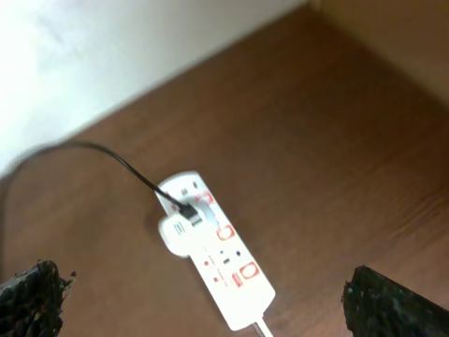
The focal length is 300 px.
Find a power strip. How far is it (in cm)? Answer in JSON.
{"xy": [202, 238], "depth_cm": 36.1}
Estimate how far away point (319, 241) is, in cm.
38.7
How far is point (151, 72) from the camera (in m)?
0.519
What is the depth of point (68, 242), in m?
0.437
